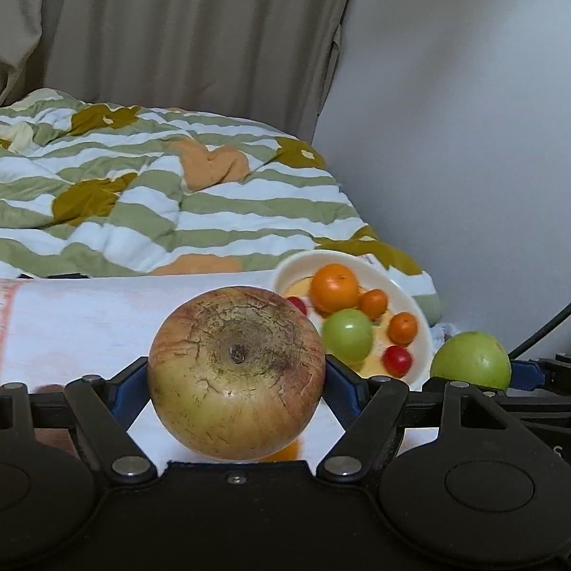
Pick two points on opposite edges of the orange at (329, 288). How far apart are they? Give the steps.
Actual size ≈ 5.5 cm
Edges: (308, 295), (356, 281)
Size in the image = √((356 − 308)² + (295 − 281)²) = 50 px
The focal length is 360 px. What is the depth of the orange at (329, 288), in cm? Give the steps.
Depth = focal length × actual size ÷ size in the image = 360 × 5.5 ÷ 50 = 39.6 cm
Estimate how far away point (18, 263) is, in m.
0.56
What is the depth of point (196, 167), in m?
0.86
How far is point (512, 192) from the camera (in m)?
0.62
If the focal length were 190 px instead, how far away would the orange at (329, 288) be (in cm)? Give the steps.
Depth = focal length × actual size ÷ size in the image = 190 × 5.5 ÷ 50 = 20.9 cm
